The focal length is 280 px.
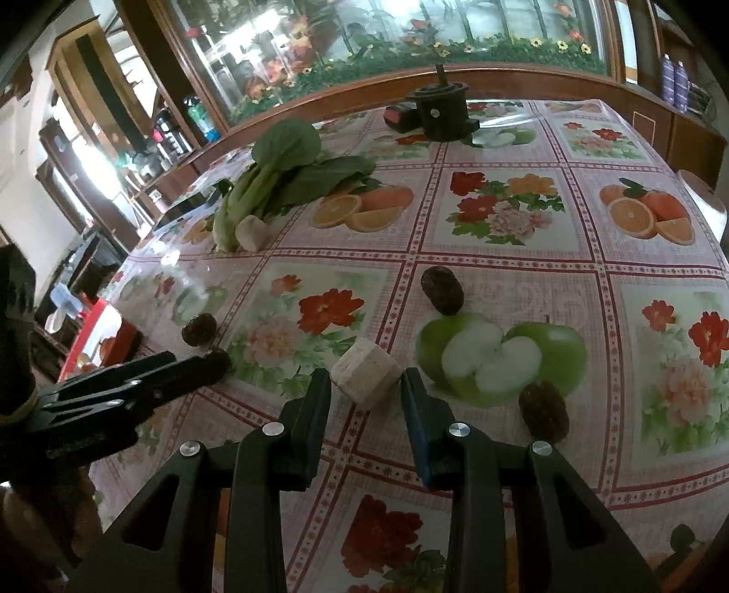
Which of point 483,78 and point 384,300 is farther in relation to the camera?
point 483,78

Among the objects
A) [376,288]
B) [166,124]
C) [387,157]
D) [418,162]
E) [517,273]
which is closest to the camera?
[517,273]

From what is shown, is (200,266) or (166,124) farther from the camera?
(166,124)

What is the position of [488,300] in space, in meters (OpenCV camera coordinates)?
(0.067, -0.002, 0.138)

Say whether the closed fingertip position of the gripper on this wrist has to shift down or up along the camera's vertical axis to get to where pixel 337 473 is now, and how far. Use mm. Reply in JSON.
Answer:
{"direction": "down", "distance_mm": 40}

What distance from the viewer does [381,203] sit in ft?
0.718

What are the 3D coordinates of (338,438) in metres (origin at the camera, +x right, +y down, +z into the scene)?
(-0.011, 0.063, 0.121)

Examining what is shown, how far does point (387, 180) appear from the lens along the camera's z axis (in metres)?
0.240

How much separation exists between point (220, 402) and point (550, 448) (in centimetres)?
17.3

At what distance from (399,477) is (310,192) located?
25.2 cm

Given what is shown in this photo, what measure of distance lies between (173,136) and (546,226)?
6.557 ft

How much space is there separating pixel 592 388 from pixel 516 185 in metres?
0.161

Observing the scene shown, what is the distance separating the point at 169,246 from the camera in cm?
34.8

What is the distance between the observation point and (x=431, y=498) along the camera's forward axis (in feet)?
0.304

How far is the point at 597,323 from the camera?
104mm

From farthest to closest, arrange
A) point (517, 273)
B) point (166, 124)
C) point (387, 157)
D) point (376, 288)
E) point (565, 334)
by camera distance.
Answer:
point (166, 124) > point (387, 157) > point (376, 288) > point (517, 273) > point (565, 334)

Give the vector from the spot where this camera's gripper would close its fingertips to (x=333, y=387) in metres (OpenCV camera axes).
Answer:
(-0.016, 0.006, 0.008)

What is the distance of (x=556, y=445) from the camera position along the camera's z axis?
8.5cm

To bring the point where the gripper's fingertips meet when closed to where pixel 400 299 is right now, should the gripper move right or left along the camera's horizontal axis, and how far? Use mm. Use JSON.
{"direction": "right", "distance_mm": 20}

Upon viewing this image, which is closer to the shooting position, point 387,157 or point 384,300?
point 384,300

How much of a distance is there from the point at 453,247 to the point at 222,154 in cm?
150.1

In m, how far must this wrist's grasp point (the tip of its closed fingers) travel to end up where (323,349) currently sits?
0.035

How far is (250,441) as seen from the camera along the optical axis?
2.75 inches

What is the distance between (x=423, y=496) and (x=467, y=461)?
0.049 metres

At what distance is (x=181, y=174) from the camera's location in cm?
119.0

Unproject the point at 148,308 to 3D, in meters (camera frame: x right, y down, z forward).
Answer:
(-0.253, 0.005, 0.261)

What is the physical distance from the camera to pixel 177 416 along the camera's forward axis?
15.6 centimetres
